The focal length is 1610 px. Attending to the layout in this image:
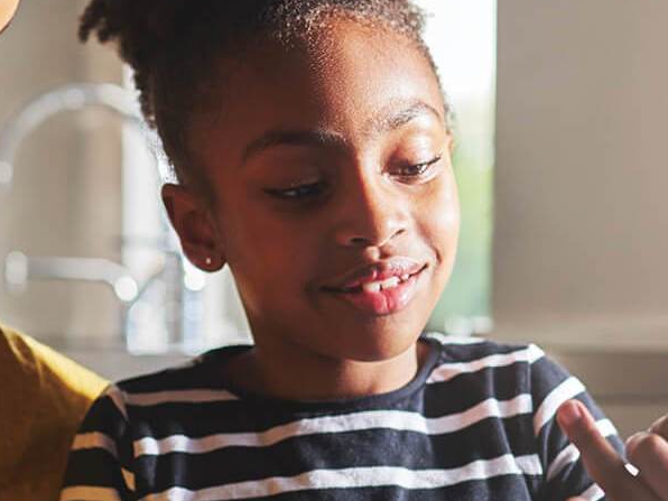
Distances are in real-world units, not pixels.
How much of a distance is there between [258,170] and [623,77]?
2.00 ft

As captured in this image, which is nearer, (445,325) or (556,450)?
(556,450)

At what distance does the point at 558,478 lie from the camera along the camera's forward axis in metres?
0.97

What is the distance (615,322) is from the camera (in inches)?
55.9

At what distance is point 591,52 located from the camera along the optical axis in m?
1.47

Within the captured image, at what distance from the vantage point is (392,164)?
0.91 metres

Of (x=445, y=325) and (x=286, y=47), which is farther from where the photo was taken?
(x=445, y=325)

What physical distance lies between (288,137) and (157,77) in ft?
0.45

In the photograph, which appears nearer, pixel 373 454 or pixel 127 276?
pixel 373 454

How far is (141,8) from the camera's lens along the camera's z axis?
1003mm

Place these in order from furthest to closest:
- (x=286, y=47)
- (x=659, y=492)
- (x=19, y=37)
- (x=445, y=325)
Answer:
(x=19, y=37)
(x=445, y=325)
(x=286, y=47)
(x=659, y=492)

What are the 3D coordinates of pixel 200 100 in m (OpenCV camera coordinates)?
(-0.08, -0.09, 0.96)

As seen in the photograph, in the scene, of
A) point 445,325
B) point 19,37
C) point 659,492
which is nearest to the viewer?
point 659,492

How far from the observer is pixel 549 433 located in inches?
38.6

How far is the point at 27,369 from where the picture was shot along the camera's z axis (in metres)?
1.00

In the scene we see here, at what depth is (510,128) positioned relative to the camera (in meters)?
1.58

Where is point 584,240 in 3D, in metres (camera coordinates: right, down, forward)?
(0.23, -0.01, 1.47)

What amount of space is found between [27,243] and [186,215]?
181 cm

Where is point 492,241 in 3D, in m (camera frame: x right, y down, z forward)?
(0.15, -0.01, 1.59)

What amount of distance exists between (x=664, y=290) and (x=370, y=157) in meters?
0.56

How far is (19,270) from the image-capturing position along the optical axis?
2.45m

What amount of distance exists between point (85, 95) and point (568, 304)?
1.08 m

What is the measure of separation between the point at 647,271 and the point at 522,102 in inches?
9.6
